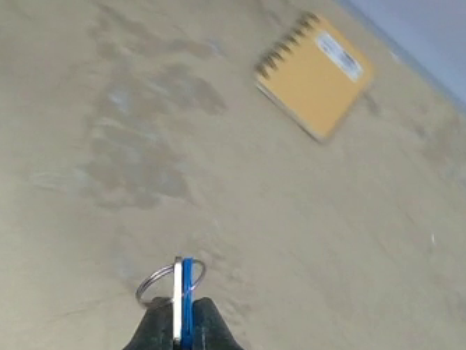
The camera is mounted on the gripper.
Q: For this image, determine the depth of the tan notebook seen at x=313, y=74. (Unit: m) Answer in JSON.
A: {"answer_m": 0.480}
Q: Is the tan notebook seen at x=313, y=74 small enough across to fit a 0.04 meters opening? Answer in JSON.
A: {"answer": false}
